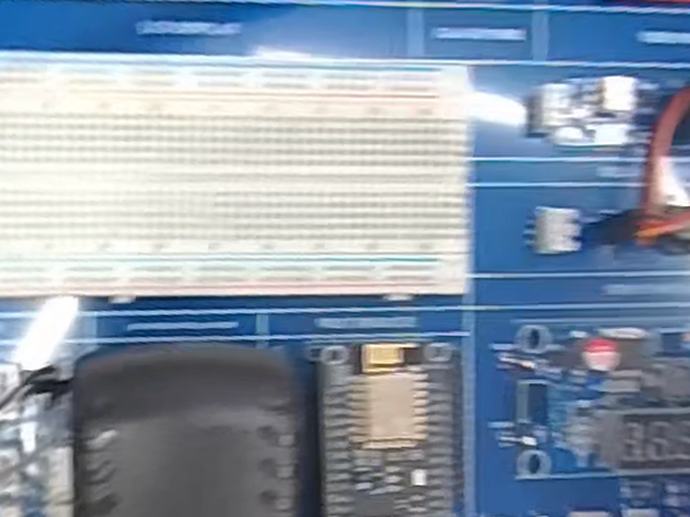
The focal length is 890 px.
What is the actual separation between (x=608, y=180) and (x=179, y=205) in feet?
0.363

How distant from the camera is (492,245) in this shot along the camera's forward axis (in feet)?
0.772

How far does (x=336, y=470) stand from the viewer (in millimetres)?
207

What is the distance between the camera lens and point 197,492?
0.581 ft

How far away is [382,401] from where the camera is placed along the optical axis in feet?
0.688

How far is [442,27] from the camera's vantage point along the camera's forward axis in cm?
23.6

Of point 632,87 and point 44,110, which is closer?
point 44,110

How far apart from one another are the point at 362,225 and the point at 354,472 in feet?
0.193

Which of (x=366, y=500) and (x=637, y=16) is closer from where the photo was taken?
(x=366, y=500)

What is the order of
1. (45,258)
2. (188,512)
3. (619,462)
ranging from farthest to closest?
(619,462) > (45,258) > (188,512)

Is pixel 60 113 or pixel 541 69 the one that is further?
pixel 541 69

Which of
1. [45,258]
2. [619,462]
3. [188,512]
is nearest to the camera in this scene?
[188,512]

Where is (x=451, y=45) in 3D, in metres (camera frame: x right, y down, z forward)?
(0.025, -0.052, 0.236)

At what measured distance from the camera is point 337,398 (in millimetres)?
209

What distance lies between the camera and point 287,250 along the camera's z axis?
213 millimetres

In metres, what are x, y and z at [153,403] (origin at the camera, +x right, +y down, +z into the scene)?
(-0.039, 0.030, 0.177)

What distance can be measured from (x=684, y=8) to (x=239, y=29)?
0.372ft

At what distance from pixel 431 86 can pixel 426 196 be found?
2.6cm

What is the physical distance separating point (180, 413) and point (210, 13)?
99 mm

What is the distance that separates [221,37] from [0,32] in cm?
5.2

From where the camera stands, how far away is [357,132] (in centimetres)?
21.8

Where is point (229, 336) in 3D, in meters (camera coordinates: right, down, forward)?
(-0.029, 0.019, 0.218)

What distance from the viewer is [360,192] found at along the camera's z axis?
0.219m
